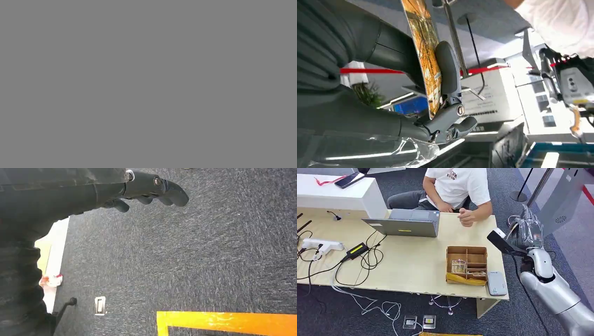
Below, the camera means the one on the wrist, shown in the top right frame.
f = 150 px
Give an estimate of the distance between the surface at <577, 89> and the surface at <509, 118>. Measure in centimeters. 398.9 centimeters
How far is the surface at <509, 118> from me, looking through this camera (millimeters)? 5093 millimeters
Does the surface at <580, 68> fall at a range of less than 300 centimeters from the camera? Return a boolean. True
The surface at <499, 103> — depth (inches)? 206.4 inches
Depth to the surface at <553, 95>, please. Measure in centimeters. 167.8 centimeters
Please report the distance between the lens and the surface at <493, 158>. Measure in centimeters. 243.9 centimeters
